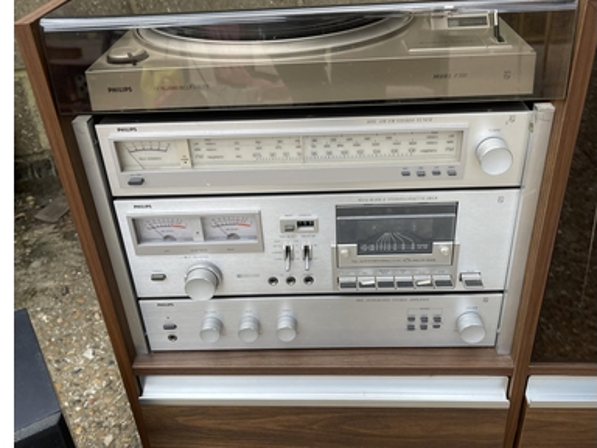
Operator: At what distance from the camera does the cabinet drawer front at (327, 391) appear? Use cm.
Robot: 100.8 centimetres.
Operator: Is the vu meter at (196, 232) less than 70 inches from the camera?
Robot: Yes.
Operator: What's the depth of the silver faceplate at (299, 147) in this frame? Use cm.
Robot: 86.9 centimetres.
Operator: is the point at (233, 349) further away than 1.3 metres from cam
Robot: No.
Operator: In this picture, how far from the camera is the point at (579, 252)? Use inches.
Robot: 35.5 inches.
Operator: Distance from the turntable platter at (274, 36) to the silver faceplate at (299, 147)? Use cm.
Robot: 10.9 centimetres.
